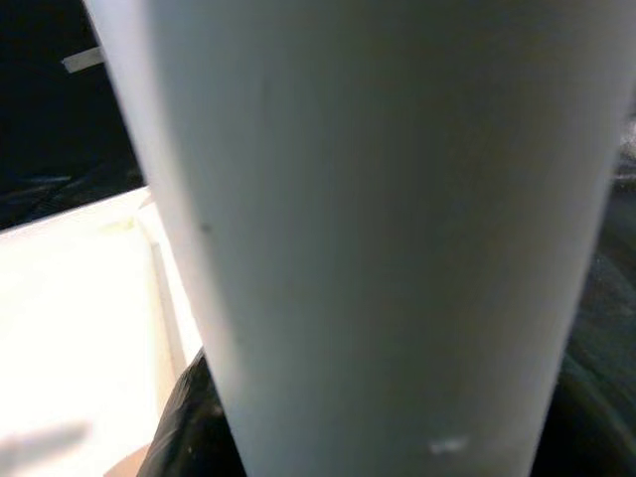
Input: Judge whether the surface at 146,97 lies more than 10 centimetres away from the camera. (yes/no)
Output: No
Input: Can you estimate how far the surface at 347,117 is from the surface at 579,69, in centimeters?
Output: 2.5
Input: Can you tell how far the surface at 238,29 is from the camera, in centimeters?
Output: 3.7
Input: Where along the depth axis is the surface at 357,129, counting from the camera, in centimeters?
Output: 4.1
Input: What is the depth value of the surface at 579,69, in centimeters?
Output: 4.2
Input: What distance separates the surface at 275,90 from the surface at 408,127, in centimeters?
Output: 1.4
Input: Distance of the surface at 347,117 from the lens, in centimeters?
Output: 4.0
